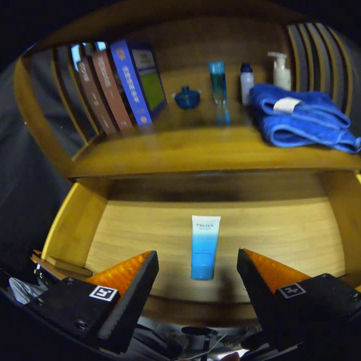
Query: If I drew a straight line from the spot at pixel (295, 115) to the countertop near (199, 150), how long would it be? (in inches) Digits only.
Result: 6.2
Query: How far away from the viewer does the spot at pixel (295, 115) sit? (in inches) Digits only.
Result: 6.7
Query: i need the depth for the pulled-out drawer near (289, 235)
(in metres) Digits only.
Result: 0.210
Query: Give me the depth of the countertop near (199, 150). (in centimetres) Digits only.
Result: 23.7
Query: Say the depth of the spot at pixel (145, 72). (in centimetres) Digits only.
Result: 30.3
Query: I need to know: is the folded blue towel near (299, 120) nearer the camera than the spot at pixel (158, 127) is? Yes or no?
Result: yes
